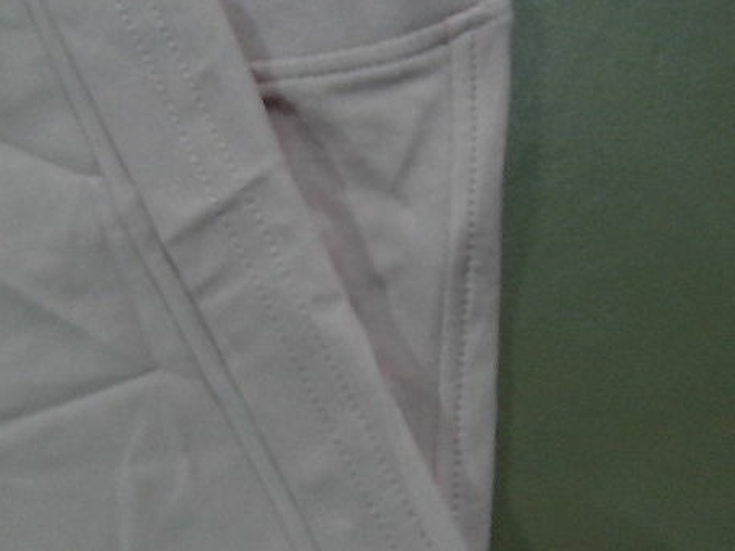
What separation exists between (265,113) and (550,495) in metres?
0.094

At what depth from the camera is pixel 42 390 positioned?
0.482 feet

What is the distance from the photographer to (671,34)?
150 mm

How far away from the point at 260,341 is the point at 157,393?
23mm

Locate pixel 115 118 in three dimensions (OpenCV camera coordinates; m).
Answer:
(-0.050, -0.031, 0.146)

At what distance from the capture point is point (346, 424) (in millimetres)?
147

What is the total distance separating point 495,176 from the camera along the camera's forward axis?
0.149m

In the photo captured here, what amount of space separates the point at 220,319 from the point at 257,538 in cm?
4.4

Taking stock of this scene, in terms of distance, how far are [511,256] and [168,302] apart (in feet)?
0.226

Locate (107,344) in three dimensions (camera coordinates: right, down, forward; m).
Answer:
(-0.051, 0.014, 0.147)

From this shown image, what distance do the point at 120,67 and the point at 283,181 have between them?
0.040 m

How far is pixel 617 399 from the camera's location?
0.151 metres

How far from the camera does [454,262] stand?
0.149 metres

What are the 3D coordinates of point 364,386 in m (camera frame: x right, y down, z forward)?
(-0.001, 0.022, 0.147)

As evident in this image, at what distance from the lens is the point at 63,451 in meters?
0.147

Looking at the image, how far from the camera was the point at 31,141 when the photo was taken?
14.6 centimetres

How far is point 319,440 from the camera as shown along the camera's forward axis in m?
0.147

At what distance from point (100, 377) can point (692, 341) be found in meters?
0.118
